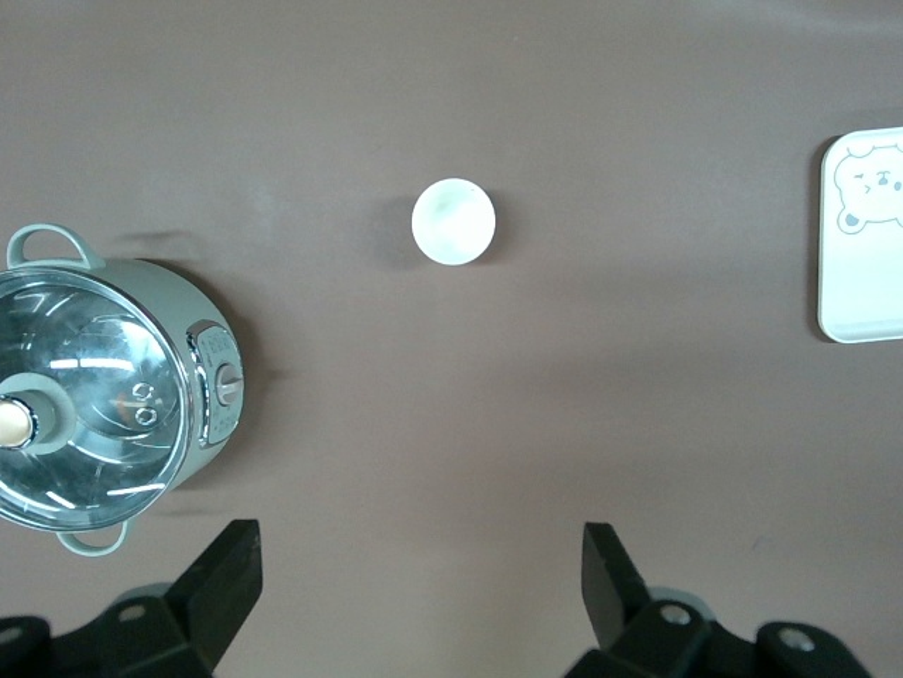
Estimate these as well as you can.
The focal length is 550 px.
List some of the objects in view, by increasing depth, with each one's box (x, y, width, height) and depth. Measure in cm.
1. white round cup: [412, 178, 83, 88], 52.4 cm
2. electric cooking pot: [0, 225, 244, 330], 55.1 cm
3. white rectangular tray: [818, 127, 85, 216], 58.2 cm

